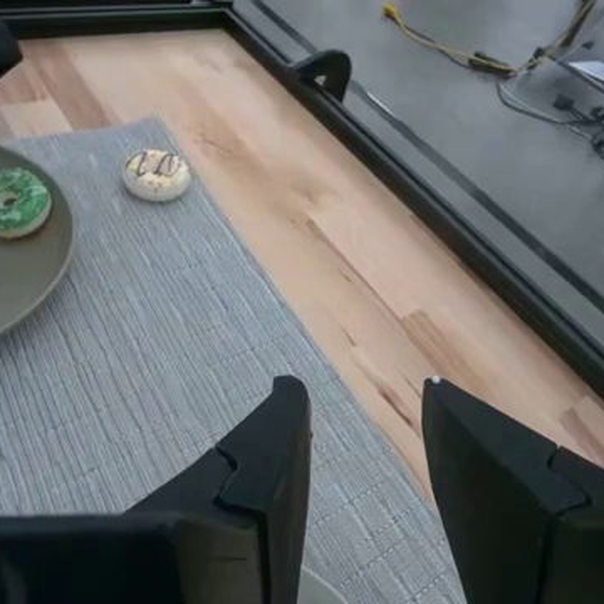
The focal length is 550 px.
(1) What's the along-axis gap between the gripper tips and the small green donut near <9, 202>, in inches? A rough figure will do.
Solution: 10
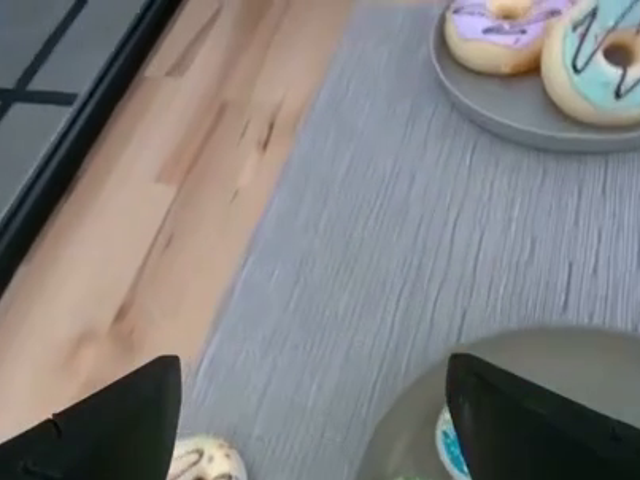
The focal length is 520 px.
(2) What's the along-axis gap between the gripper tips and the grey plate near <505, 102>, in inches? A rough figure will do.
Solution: 10
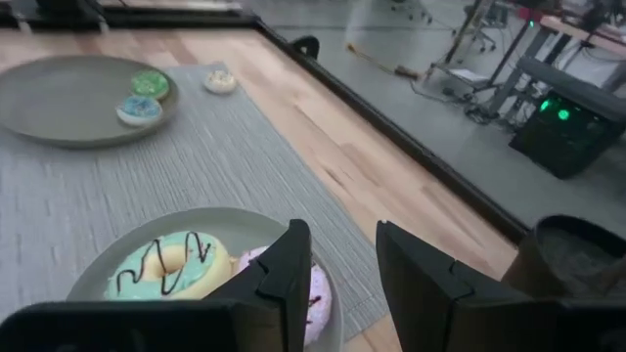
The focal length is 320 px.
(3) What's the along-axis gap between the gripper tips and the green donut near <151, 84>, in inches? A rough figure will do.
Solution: 14
